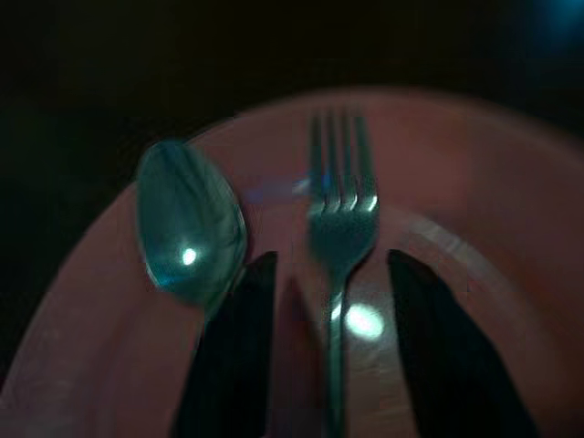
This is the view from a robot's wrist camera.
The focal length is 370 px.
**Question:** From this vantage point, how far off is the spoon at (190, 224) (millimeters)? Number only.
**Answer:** 122

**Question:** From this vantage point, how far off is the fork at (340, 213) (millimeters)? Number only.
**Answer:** 122

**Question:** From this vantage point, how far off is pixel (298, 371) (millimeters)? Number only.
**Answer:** 107

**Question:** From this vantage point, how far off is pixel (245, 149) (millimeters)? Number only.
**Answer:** 141

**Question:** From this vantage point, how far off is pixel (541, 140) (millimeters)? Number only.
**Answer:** 102

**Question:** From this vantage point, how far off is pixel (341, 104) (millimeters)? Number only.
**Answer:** 135

